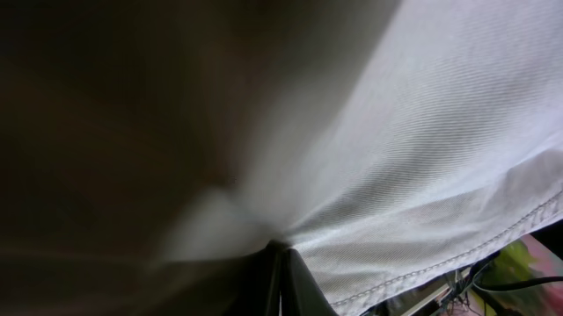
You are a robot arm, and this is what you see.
Determine whether the point at 413,120 is positioned farther from the camera than the point at 296,111.
[a] No
[b] Yes

b

Tell me if the point at 197,75 is beyond 28 millimeters from the camera.
[a] Yes
[b] No

a

Find the depth of the point at 251,48.
[a] 63 millimeters
[b] 30 millimeters

a

What's the depth to the point at 223,85?
[a] 65 millimeters
[b] 22 millimeters
[c] 111 millimeters
[d] 38 millimeters

a

